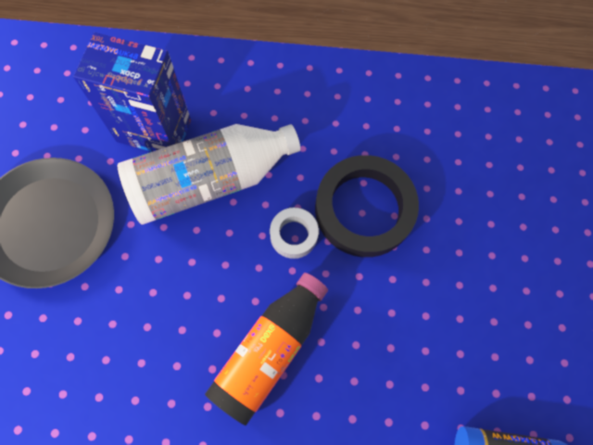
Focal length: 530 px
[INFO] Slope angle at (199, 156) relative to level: 1°
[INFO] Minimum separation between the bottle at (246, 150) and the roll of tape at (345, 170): 1.5 in
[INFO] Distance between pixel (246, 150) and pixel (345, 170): 4.4 in
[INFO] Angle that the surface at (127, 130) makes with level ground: 90°
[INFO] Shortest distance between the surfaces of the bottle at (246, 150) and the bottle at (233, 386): 4.2 in
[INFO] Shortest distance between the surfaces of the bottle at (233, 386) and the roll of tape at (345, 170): 1.9 in
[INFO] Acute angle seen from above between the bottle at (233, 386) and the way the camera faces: 31°
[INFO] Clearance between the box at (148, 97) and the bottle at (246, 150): 0.2 in
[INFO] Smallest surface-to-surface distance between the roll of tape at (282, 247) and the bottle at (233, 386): 0.9 in
